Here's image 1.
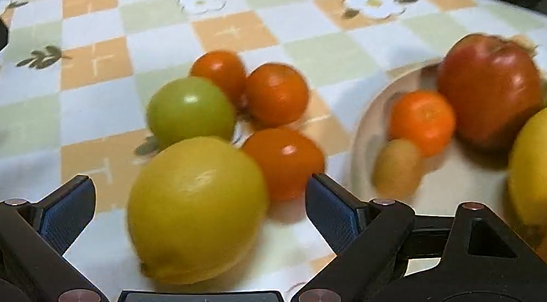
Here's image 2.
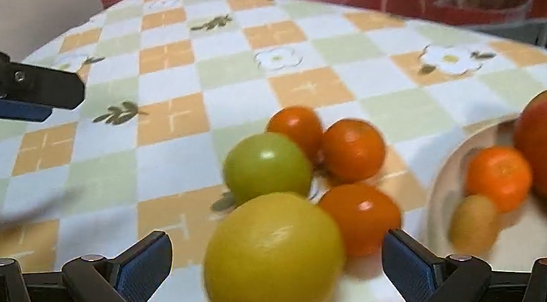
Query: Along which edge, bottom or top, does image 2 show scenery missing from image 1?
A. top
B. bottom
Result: A
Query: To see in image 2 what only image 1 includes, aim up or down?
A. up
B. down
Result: B
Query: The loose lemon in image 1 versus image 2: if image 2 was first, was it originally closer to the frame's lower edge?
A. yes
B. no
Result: A
